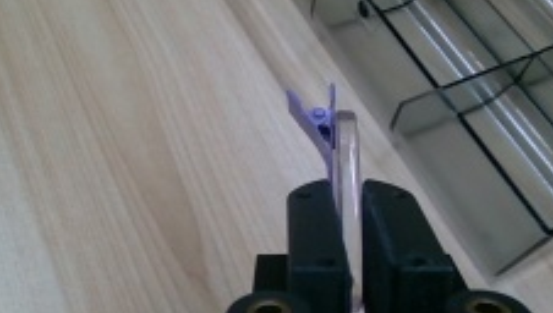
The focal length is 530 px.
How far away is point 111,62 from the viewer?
206mm

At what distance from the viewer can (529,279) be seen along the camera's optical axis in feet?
0.567

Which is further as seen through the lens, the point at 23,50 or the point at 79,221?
the point at 23,50

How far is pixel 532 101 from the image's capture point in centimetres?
21.1

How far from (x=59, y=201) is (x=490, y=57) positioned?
0.177 metres

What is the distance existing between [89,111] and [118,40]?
35mm

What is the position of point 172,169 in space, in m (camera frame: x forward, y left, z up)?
(0.184, 0.035, -0.005)

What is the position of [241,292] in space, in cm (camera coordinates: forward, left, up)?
(16.3, 1.1, -4.2)

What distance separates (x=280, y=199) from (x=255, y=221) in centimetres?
1.2

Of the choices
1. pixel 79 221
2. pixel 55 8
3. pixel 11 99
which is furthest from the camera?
pixel 55 8

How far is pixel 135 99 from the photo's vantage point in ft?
0.648

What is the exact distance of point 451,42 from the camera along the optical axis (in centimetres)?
22.7

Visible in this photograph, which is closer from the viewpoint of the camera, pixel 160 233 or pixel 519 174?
pixel 160 233

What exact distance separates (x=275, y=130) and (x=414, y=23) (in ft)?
0.277

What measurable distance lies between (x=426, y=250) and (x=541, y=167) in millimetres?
143

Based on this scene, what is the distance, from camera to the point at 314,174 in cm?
18.8

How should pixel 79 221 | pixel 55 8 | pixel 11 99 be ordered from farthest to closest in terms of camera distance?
pixel 55 8
pixel 11 99
pixel 79 221

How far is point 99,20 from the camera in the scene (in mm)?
216

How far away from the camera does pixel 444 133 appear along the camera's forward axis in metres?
0.187

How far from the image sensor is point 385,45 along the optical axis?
17.1 centimetres

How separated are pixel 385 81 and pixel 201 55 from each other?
2.87 inches

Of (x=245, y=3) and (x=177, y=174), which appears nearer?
(x=177, y=174)

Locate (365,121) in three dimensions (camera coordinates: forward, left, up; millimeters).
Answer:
(202, -34, 13)
